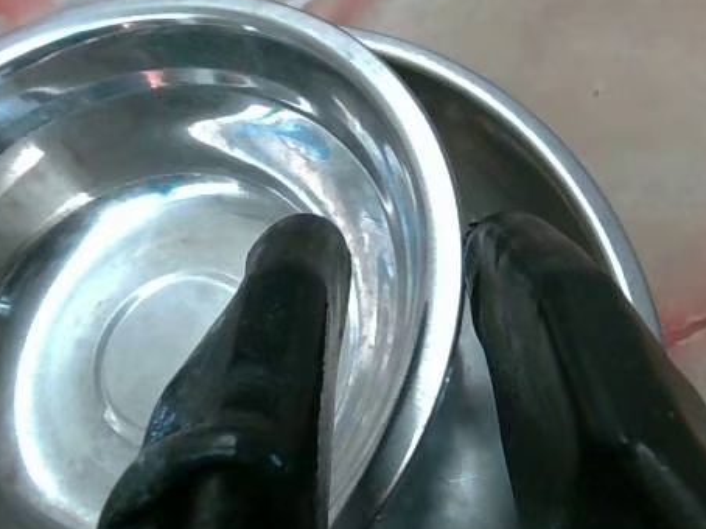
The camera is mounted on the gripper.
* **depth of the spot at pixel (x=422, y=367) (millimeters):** 90
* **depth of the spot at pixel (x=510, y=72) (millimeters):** 186
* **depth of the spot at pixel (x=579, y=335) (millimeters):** 63
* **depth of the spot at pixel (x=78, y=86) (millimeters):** 155
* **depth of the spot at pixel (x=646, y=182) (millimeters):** 157
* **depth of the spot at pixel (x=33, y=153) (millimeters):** 160
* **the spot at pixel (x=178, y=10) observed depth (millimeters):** 144
